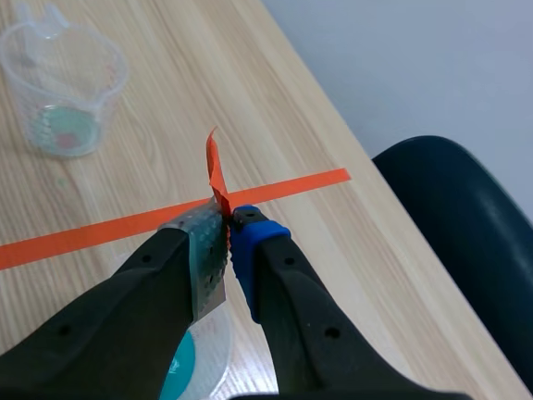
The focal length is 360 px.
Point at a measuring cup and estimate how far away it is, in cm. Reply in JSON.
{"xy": [66, 70], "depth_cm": 38.3}
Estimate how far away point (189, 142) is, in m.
0.409
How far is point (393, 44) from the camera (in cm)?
88.2
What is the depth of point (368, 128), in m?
1.088
